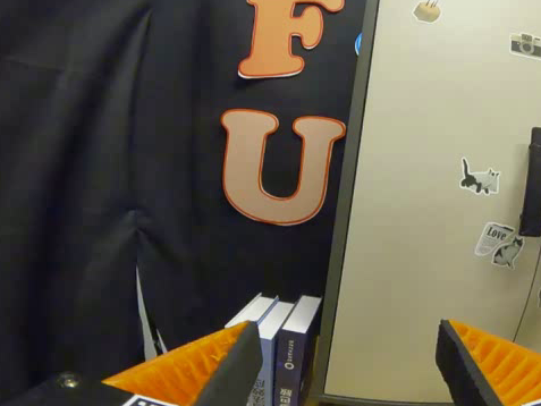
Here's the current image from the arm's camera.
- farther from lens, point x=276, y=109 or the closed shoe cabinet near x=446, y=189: Point x=276, y=109
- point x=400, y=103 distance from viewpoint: 405 millimetres
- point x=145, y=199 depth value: 977 millimetres
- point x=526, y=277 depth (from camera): 388 millimetres
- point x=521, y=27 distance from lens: 340 millimetres
